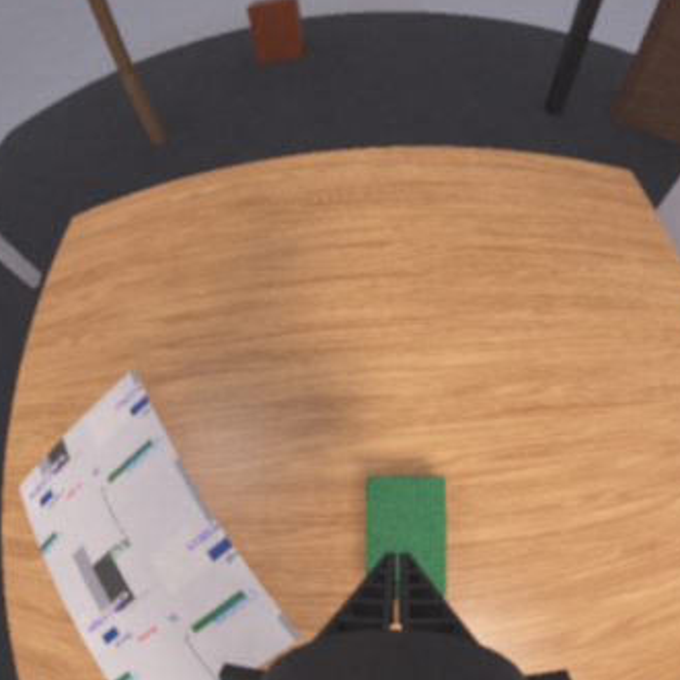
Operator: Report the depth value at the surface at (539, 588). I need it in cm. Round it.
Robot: 23 centimeters.
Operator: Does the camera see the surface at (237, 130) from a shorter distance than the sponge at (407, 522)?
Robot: No.
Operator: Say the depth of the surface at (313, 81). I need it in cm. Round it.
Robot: 222 centimeters.
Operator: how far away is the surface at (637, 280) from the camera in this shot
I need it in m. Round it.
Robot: 0.35 meters.
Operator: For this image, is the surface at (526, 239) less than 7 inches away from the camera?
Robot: No.
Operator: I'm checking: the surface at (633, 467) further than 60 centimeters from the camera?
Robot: No.
